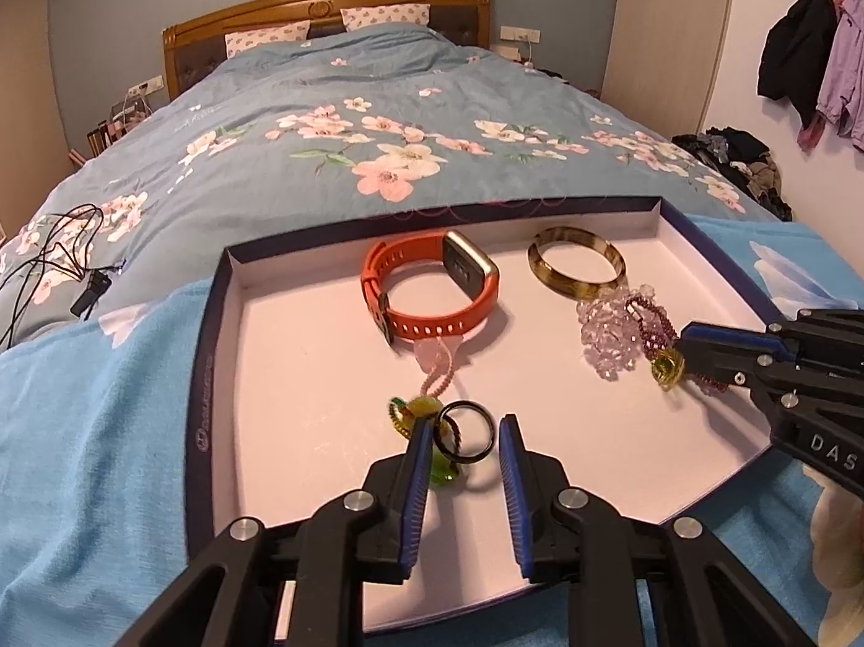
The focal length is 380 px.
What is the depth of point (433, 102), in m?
0.798
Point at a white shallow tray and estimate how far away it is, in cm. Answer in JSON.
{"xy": [316, 377], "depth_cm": 16.1}
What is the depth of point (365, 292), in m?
0.178
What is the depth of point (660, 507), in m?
0.128
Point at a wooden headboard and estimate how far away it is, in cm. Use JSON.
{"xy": [458, 5], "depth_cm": 146.3}
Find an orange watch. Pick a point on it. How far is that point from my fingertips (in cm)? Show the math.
Where the fingertips would meet: pixel (463, 430), depth: about 13.1 cm
Orange watch: pixel (467, 265), depth: about 19.0 cm
Ahead = object depth - fingertip depth = 19.0 - 13.1 = 5.9 cm
Right of the fingertips: about 0.2 cm
Down from the fingertips: about -6.7 cm
Total distance = sqrt(ahead^2 + right^2 + down^2) = sqrt(5.9^2 + 0.2^2 + (-6.7)^2) = 8.9 cm
